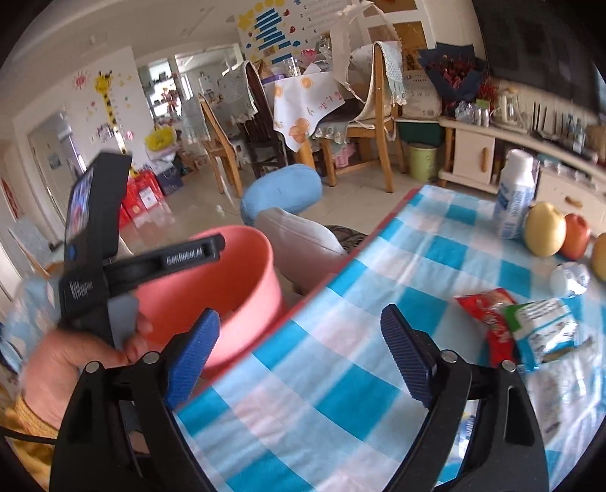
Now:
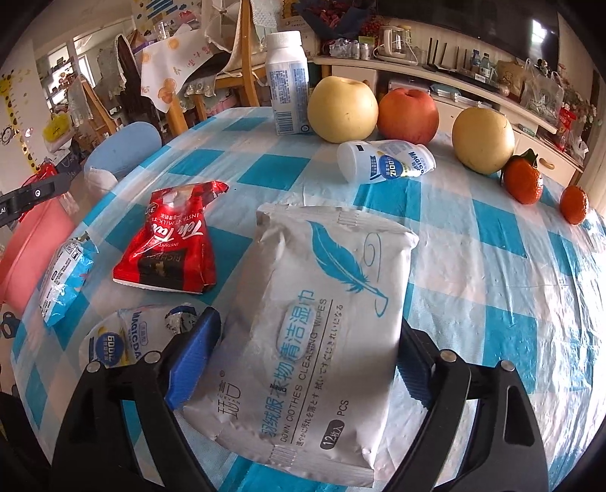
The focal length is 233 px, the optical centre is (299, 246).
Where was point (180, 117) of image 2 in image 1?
[310, 160]
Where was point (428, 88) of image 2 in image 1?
[535, 158]
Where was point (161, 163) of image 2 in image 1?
[405, 241]
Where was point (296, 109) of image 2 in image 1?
[518, 221]
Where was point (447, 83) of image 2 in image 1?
[551, 154]
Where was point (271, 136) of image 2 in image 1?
[494, 237]
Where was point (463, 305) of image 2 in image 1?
out of view
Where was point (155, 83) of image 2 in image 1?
[287, 120]
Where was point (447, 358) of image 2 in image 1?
on the gripper
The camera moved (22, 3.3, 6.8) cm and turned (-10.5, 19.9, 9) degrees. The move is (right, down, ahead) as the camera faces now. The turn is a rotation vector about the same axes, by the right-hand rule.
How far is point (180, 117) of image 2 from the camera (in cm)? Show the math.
Same point in image 1: (310, 160)
Lens distortion: too large to triangulate
Depth by eye ≈ 105.3 cm
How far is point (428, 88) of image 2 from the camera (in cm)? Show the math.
Same point in image 1: (535, 158)
Lens distortion: too large to triangulate
Depth by eye ≈ 84.1 cm
